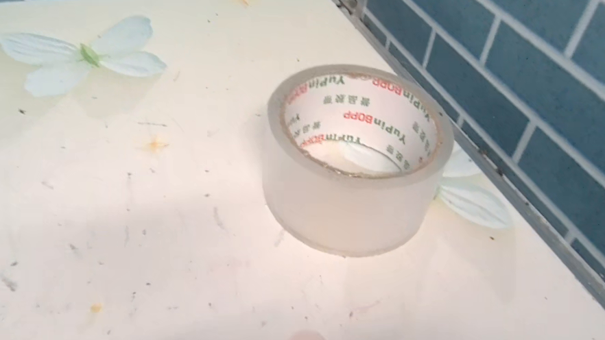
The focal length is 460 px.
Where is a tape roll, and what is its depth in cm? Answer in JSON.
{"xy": [346, 114], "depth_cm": 28.0}
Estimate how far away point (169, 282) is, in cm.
21.3
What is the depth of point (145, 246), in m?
0.225
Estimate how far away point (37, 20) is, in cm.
35.4
